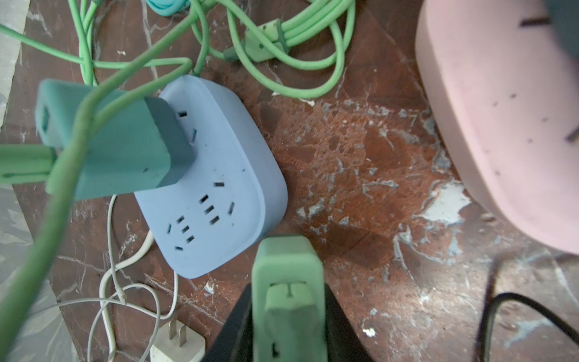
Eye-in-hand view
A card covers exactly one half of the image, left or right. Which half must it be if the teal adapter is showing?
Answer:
right
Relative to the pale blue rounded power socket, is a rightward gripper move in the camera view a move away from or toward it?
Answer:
away from
